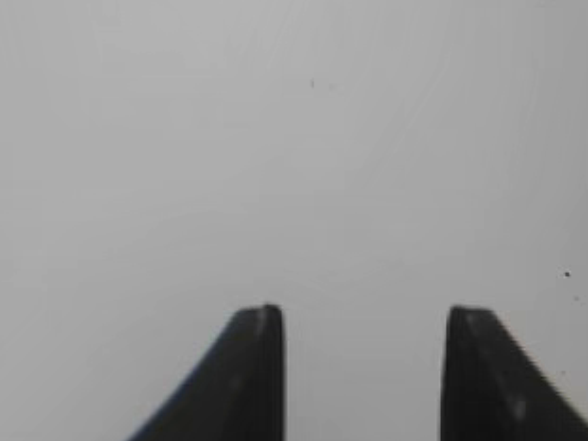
* **lens-to-surface at (203, 337) distance:** 38.0 centimeters
* **the surface at (57, 165) depth:** 43.3 centimeters
* **the surface at (178, 190) distance from lens:** 43.1 centimeters
* **the surface at (324, 269) distance from viewpoint:** 40.9 centimeters
* **distance camera to the surface at (324, 335):** 39.0 centimeters
